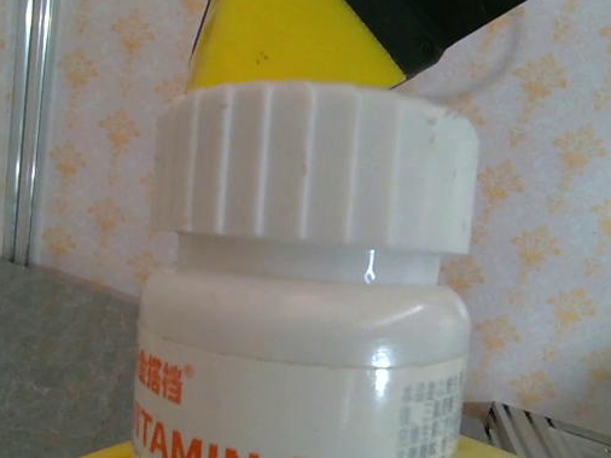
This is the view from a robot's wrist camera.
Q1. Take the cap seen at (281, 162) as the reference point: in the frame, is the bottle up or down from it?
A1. down

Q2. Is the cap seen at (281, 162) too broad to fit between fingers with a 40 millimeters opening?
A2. No

